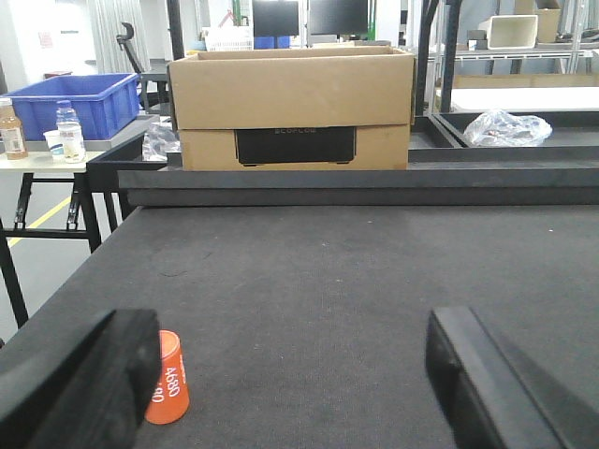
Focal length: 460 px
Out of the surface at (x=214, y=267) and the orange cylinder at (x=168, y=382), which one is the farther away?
the surface at (x=214, y=267)
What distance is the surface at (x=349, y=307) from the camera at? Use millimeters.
610 mm
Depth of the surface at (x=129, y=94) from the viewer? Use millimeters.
1663 mm
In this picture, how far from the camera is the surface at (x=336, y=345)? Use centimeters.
54.1 cm
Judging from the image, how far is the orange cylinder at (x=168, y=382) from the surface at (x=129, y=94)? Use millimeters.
1428 mm
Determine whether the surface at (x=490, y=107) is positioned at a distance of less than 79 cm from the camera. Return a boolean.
false
